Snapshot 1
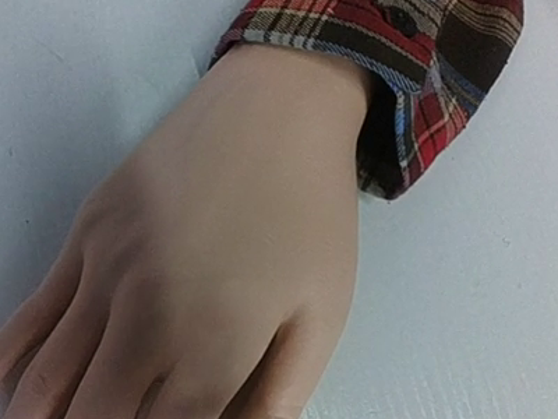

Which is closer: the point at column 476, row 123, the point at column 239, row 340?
The point at column 239, row 340.
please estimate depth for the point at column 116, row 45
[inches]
7.1 inches.
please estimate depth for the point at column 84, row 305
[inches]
4.8 inches.
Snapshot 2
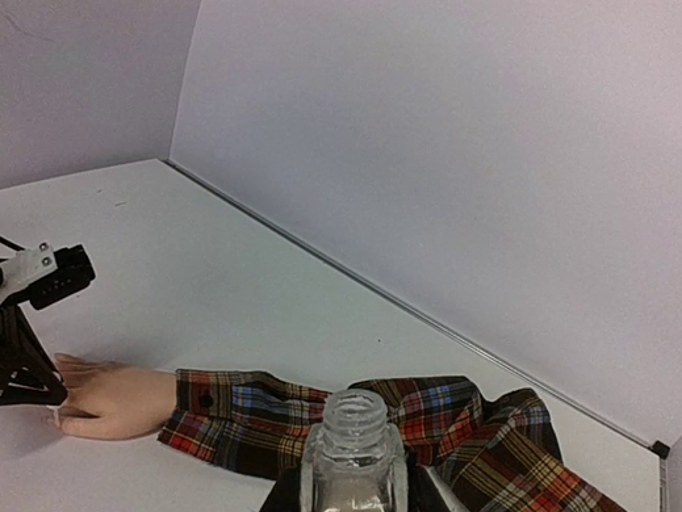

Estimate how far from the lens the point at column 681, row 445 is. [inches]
20.5 inches.
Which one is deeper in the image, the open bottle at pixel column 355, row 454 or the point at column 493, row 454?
The point at column 493, row 454.
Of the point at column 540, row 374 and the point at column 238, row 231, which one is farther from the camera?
The point at column 238, row 231.
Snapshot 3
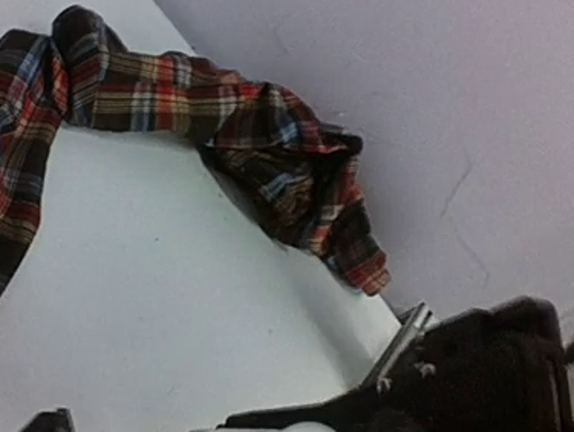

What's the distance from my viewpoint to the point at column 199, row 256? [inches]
22.6 inches.
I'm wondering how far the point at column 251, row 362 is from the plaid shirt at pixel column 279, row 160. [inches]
10.2 inches.
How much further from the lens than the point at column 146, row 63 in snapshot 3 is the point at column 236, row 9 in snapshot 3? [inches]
8.5 inches.
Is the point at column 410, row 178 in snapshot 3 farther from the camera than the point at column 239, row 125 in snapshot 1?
Yes.
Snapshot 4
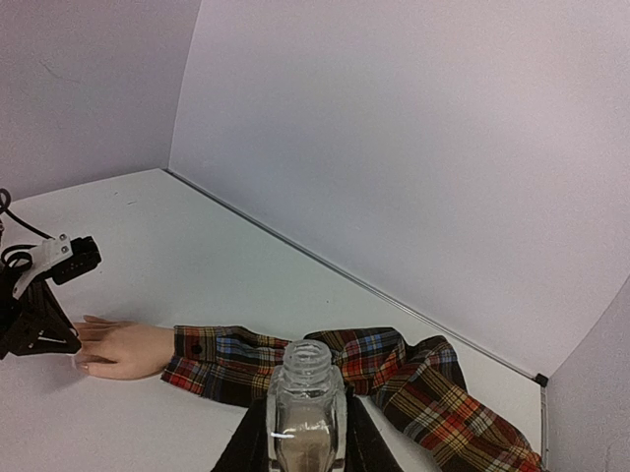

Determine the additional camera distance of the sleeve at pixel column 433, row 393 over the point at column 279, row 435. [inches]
11.7 inches.
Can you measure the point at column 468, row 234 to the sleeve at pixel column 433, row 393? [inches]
13.1 inches.
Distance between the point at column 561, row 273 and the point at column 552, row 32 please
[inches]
17.3 inches.
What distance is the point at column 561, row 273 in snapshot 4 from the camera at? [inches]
20.1 inches.
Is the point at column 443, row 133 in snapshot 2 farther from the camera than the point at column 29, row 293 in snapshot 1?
Yes.
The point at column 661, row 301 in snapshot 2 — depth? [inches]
20.6 inches.
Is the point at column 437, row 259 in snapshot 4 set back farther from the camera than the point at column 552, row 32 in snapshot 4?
Yes.
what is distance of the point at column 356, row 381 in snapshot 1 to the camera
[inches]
5.9 inches.
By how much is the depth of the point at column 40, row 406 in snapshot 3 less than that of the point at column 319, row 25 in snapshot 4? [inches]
10.0 inches.
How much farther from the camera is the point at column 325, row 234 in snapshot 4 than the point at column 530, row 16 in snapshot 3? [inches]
7.4 inches.
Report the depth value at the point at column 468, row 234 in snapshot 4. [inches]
23.4 inches.
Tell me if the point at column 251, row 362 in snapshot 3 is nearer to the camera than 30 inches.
Yes.
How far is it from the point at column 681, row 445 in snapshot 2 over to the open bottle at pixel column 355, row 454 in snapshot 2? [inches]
28.7 inches.
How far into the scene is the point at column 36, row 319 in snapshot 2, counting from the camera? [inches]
17.4 inches.
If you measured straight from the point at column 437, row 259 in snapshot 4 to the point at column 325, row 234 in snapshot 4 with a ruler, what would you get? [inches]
9.9 inches.
